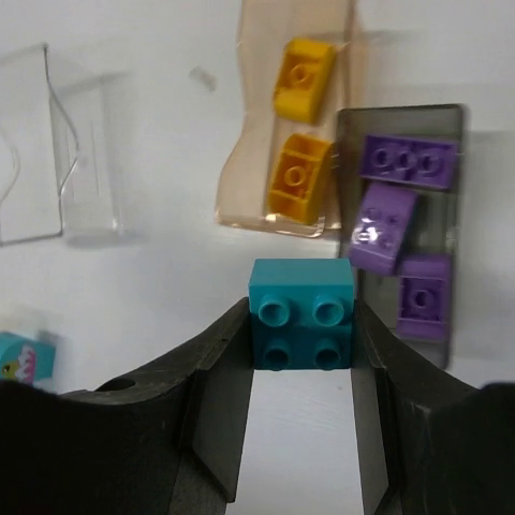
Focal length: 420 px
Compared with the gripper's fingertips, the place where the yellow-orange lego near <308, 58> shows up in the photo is higher.
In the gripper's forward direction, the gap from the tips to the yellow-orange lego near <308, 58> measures 0.236 meters.
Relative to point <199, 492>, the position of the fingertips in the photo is higher.
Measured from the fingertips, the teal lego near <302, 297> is 0.020 meters away.
